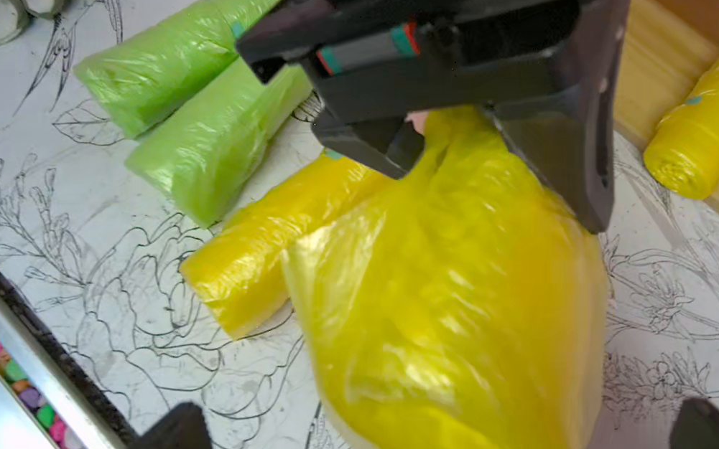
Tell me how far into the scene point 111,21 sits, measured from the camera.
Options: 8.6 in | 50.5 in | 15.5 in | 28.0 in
15.5 in
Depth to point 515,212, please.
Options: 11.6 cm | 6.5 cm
11.6 cm
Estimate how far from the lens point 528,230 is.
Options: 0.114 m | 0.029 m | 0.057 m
0.114 m
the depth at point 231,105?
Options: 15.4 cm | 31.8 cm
31.8 cm
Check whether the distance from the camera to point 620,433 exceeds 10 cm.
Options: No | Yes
Yes
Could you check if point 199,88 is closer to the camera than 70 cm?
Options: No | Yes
Yes
